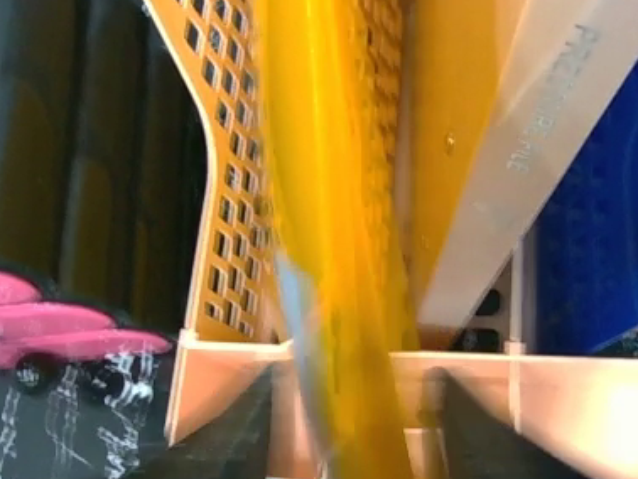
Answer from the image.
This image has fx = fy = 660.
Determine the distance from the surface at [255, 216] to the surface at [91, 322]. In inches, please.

The 3D distance between the surface at [255, 216] and the surface at [91, 322] comes to 5in.

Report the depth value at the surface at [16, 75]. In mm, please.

The distance from the camera to the surface at [16, 75] is 316mm.

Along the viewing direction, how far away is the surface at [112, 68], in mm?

The distance between the lens and the surface at [112, 68] is 382mm.

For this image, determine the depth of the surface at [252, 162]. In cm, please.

Seen from the camera, the surface at [252, 162] lies at a depth of 41cm.

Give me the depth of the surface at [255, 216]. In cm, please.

Looking through the camera, the surface at [255, 216] is about 41cm away.

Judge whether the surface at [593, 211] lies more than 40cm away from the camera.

No.

